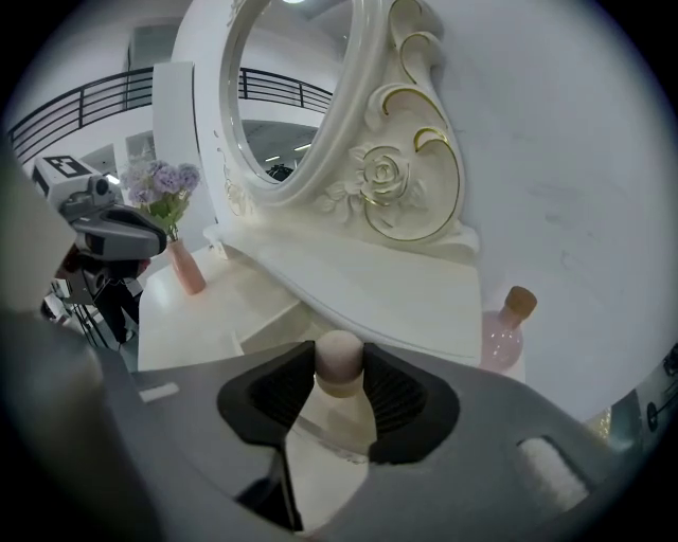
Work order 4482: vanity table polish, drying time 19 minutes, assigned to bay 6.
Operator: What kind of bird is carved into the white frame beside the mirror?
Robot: The carving beside the mirror is a rose, not a bird.
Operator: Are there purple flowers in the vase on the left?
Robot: Yes, there are.
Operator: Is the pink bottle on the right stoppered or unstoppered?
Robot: Stoppered
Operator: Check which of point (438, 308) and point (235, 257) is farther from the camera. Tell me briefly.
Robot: Point (235, 257) sits farther back.
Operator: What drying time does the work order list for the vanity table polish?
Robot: The work order lists a drying time of 19 minutes.
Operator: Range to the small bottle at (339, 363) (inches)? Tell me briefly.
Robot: About 3.5 inches.
